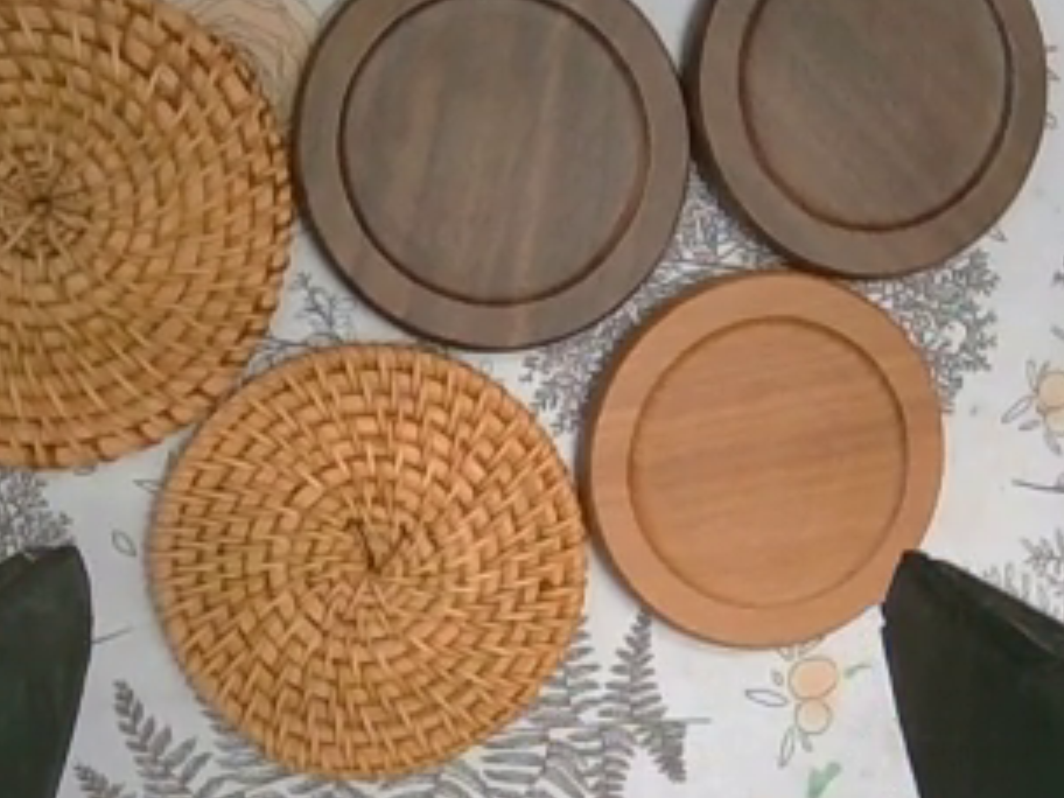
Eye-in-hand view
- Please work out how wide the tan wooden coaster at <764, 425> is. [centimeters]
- 8.8cm
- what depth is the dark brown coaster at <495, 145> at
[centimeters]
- 30.4cm
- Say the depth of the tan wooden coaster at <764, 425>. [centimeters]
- 32.4cm
